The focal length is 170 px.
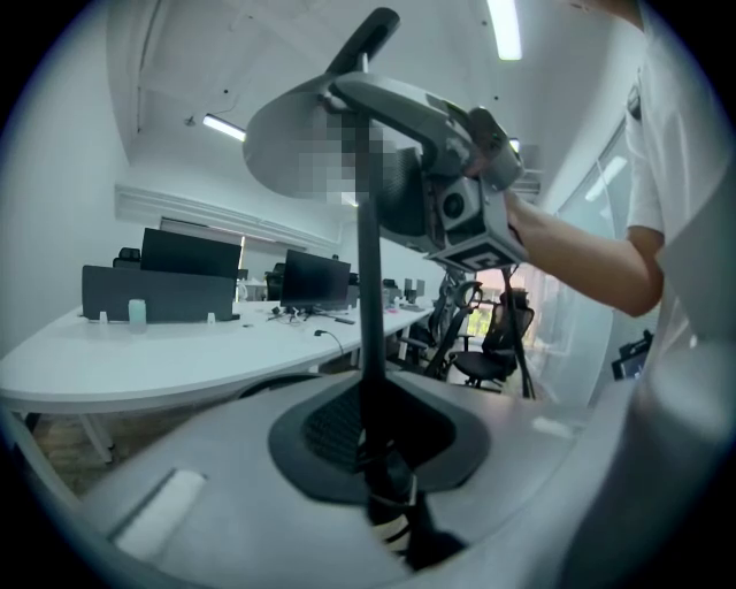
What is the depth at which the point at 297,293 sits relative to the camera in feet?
3.702

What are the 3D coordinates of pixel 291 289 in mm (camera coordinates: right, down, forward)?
(-514, -14, 1089)

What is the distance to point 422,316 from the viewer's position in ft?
6.928

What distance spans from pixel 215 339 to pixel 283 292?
19.57 inches

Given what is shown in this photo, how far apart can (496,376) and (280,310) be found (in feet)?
6.548

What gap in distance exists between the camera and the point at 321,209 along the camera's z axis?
14.902ft

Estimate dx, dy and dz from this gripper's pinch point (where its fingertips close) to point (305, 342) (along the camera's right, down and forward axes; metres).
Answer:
(-0.321, 0.196, 0.692)

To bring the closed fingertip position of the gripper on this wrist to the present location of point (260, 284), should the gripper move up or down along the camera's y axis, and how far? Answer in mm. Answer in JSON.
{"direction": "up", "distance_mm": 192}

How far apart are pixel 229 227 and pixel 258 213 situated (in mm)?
673

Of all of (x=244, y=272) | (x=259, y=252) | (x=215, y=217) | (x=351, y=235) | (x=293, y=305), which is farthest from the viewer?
(x=351, y=235)

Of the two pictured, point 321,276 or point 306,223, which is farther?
point 306,223

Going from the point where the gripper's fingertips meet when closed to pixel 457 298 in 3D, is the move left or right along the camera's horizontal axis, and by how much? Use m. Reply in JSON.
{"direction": "right", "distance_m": 0.484}

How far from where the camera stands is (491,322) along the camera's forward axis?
1746 millimetres

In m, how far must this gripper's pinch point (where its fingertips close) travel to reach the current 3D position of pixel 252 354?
0.687

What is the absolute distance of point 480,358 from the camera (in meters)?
1.579

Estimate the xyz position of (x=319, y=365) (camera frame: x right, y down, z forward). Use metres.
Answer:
(-0.228, 0.337, 0.737)

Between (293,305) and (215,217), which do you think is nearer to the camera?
(293,305)

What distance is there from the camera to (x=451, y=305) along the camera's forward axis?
2.180m

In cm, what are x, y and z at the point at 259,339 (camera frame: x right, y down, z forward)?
(-52.2, 23.1, 72.7)

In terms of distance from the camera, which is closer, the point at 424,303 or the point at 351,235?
the point at 424,303

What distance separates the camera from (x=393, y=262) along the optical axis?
4.375m

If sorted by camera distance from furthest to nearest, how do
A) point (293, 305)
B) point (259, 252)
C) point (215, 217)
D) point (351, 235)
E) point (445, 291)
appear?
point (351, 235), point (259, 252), point (215, 217), point (445, 291), point (293, 305)

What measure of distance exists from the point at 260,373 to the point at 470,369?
5.206 feet

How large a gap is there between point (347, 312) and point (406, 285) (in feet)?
6.997

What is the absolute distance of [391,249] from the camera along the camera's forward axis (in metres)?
4.433

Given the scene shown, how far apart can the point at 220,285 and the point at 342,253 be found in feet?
14.898

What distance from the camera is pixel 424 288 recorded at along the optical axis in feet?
12.798
